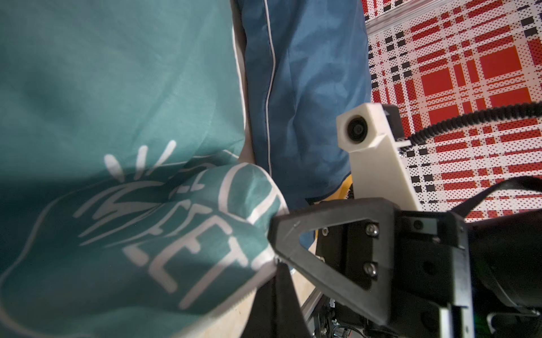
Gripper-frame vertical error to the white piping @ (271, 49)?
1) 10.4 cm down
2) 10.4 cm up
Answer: 2
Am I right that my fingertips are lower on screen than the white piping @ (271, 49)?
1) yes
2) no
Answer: 1
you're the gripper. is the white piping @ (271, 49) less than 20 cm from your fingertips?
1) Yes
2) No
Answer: 2
